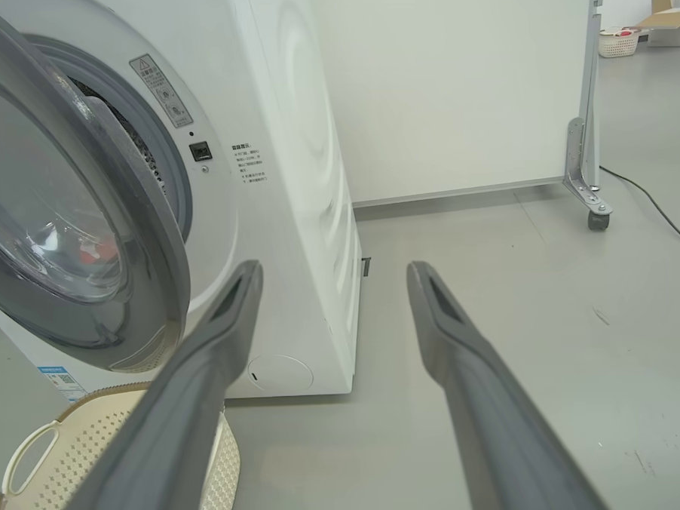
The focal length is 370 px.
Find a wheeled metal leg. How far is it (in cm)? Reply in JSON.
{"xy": [600, 210], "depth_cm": 80.4}
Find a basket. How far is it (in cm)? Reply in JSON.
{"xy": [84, 429], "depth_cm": 54.6}
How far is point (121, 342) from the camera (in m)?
0.434
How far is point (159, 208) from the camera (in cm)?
28.7
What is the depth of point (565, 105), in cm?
82.9
